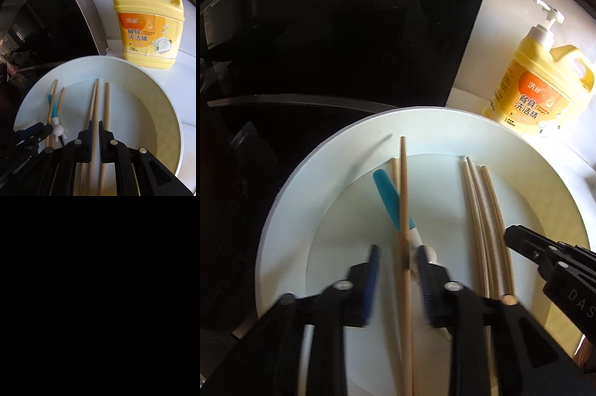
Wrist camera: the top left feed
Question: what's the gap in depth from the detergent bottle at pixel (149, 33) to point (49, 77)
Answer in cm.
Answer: ~6 centimetres

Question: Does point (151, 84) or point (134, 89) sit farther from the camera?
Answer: point (134, 89)

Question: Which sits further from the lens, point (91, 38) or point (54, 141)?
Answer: point (91, 38)

